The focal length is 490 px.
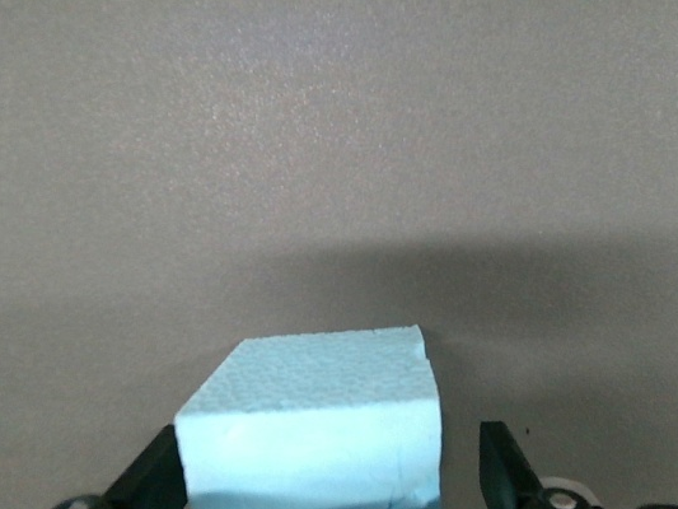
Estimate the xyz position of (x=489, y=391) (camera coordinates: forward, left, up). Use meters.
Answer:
(0.154, -0.048, -0.044)

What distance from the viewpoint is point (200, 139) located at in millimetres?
153

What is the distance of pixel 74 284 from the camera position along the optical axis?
0.160 m

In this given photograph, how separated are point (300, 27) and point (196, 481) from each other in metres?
0.125

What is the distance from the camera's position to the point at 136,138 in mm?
154

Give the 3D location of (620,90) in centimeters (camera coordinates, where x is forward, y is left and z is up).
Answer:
(14.1, -8.3, 4.8)

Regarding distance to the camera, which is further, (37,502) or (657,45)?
(37,502)

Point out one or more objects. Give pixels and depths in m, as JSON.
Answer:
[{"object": "blue block", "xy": [312, 449], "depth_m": 0.107}]

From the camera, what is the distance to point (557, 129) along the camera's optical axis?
143 mm

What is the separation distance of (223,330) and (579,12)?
0.143 meters

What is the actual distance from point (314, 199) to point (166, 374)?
7.4 cm

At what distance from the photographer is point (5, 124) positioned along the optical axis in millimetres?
157

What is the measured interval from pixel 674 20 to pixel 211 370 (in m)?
0.175

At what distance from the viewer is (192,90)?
15.1cm

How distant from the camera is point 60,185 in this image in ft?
0.516

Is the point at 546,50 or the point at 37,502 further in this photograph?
the point at 37,502

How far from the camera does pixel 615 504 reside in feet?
0.511
